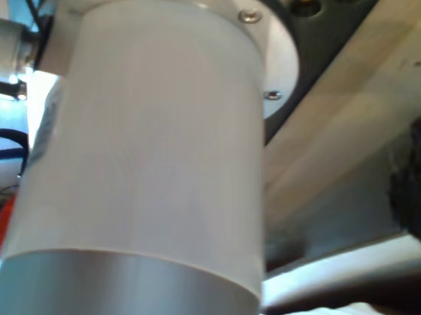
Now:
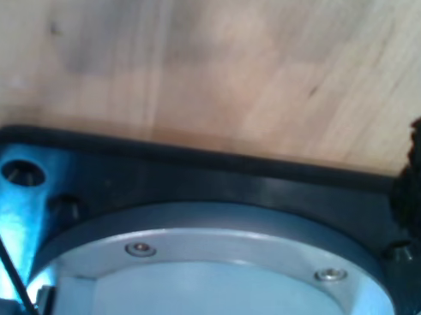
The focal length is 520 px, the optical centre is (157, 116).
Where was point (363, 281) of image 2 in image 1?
[274, 23]
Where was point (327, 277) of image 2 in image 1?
[248, 19]
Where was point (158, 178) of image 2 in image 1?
out of view
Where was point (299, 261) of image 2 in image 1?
[226, 2]
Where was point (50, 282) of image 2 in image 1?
[50, 12]
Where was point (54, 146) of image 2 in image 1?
out of view
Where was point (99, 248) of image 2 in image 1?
out of view
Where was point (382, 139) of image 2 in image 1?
out of view
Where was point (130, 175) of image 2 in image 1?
out of view
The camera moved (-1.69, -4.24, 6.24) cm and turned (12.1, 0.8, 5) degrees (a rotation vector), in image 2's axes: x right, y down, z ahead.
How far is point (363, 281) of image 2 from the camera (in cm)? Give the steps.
Match in image 1: (274, 23)
Lens distortion: small
Without the rotation = (274, 23) rotated by (-12.1, -0.8, -5) degrees = (261, 124)
Disparity in y = 124 - 281 = -157 px
Pixels from centre = 124 - 116 = 8 px
Depth = (focal length * move down - pixels from centre * move ahead) / disparity = (520 * (-4.24) - 8 * 6.24) / (-157) = (-2204.8 - 49.92) / (-157) = -2254.72 / (-157) = 14.4 cm
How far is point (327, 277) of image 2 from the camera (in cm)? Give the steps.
Match in image 1: (248, 19)
Lens distortion: small
Without the rotation = (248, 19) rotated by (-12.1, -0.8, -5) degrees = (235, 123)
Disparity in y = 123 - 277 = -154 px
Pixels from centre = 123 - 116 = 7 px
Depth = (focal length * move down - pixels from centre * move ahead) / disparity = (520 * (-4.24) - 7 * 6.24) / (-154) = (-2204.8 - 43.68) / (-154) = -2248.48 / (-154) = 14.6 cm
